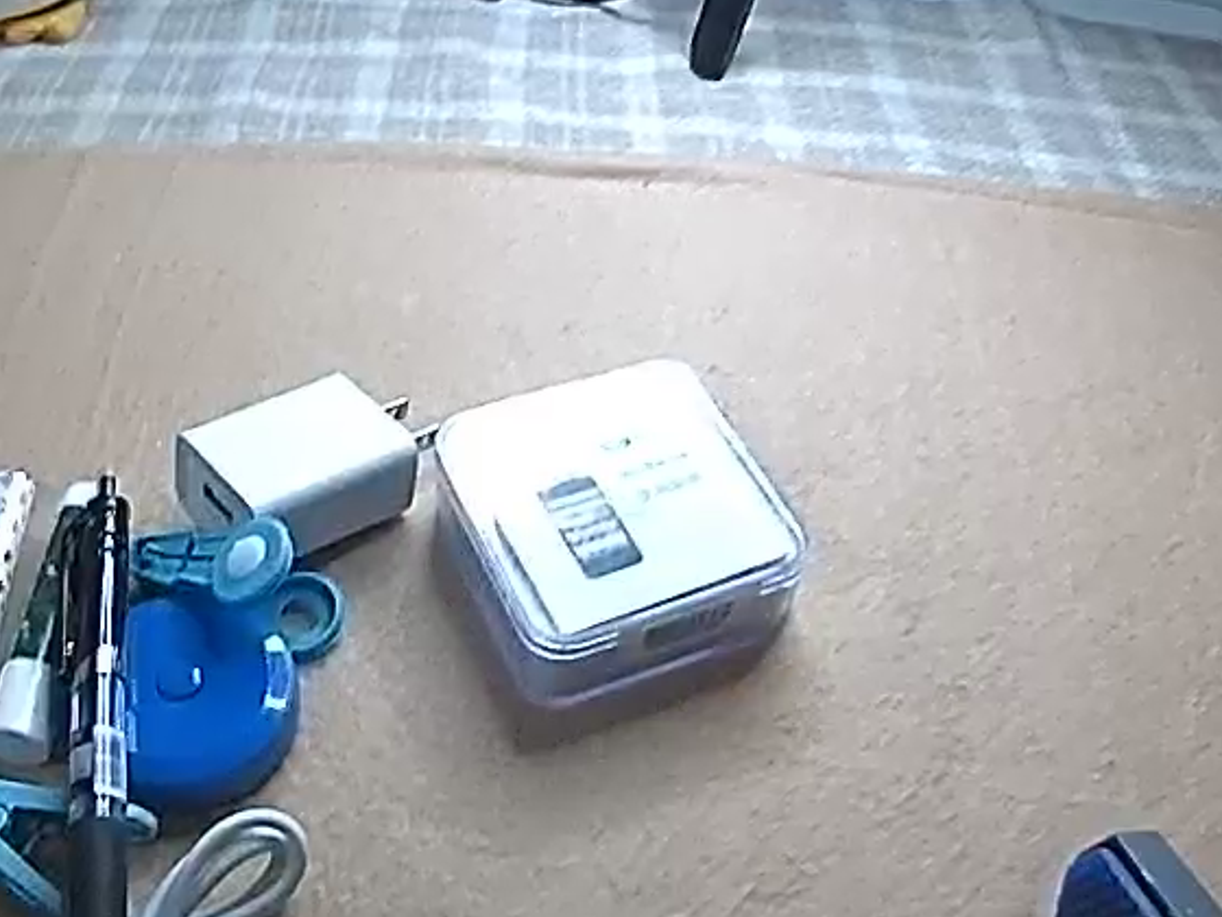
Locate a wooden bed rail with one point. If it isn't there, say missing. missing
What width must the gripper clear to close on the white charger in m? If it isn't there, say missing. Approximately 0.039 m
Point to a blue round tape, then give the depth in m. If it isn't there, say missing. column 204, row 691, 0.278 m
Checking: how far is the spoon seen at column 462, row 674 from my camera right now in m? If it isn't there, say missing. missing
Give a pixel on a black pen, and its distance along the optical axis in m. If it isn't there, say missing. column 94, row 767, 0.251 m
